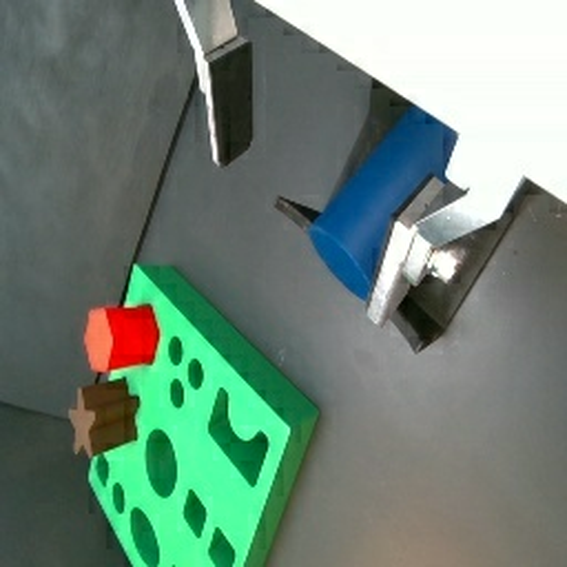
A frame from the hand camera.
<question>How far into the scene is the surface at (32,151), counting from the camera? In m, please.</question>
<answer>0.395m</answer>
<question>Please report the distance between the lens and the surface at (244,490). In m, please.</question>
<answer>0.293m</answer>
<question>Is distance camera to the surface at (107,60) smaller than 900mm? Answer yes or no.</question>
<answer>yes</answer>
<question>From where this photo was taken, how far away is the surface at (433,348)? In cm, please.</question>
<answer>25.6cm</answer>
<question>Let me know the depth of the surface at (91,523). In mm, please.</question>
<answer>460mm</answer>
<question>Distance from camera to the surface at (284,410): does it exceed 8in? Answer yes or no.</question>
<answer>yes</answer>
